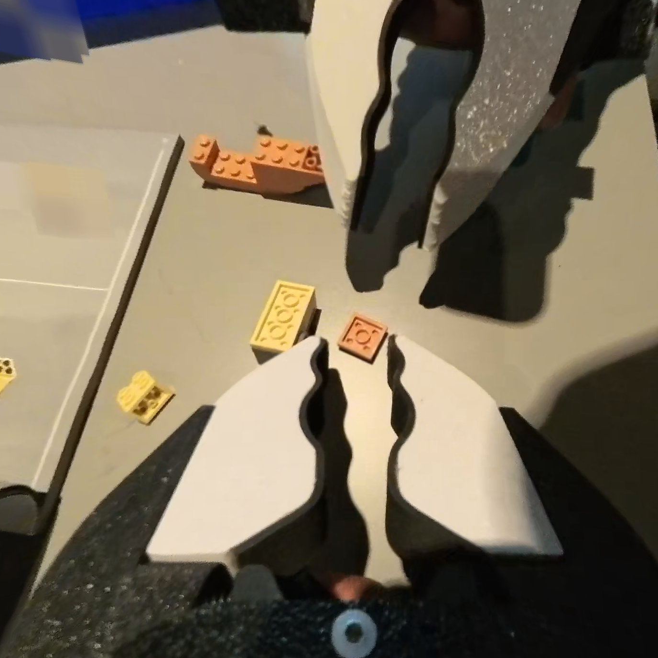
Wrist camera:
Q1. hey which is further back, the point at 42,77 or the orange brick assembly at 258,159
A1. point at 42,77

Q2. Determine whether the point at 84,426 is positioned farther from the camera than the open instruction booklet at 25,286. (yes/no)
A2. No

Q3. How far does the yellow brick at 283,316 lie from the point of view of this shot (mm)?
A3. 157

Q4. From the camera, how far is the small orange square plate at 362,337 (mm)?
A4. 161

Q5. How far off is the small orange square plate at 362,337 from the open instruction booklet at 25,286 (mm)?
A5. 157

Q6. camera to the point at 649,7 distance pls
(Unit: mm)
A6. 131

